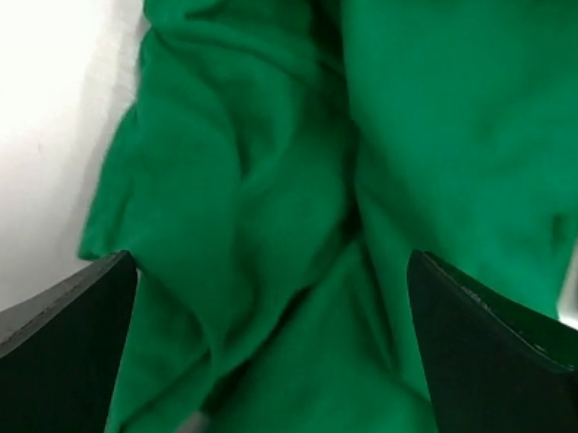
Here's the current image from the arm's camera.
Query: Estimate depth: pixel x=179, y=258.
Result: About 165 millimeters from the camera.
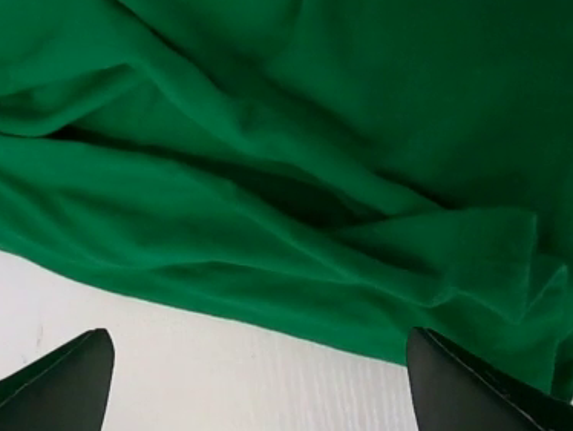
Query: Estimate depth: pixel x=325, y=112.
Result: About 208 millimeters from the camera.
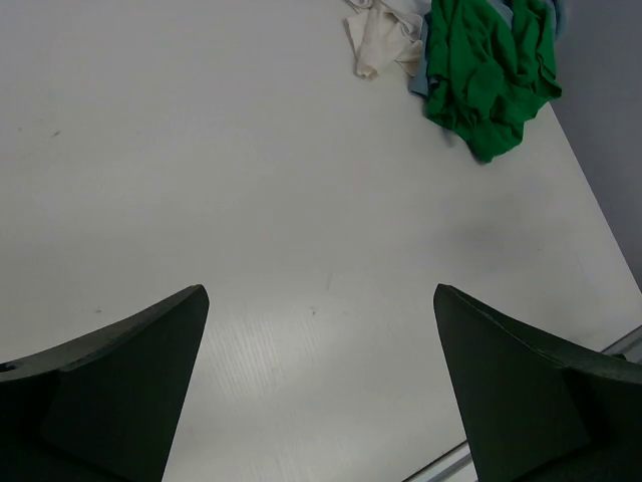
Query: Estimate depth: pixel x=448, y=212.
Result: About 567 millimeters from the camera.
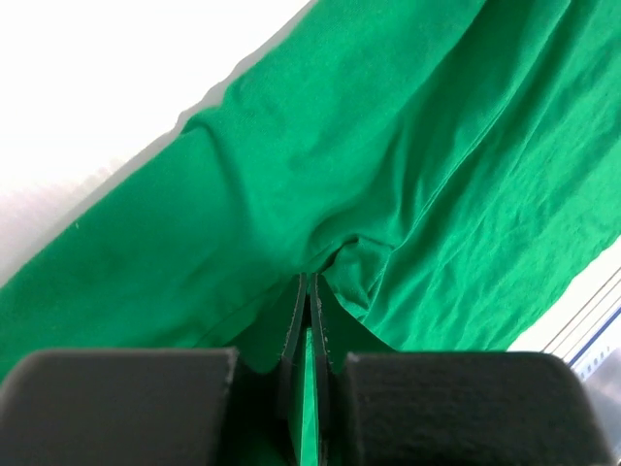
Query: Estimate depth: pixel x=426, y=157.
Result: About 176 millimeters from the camera.
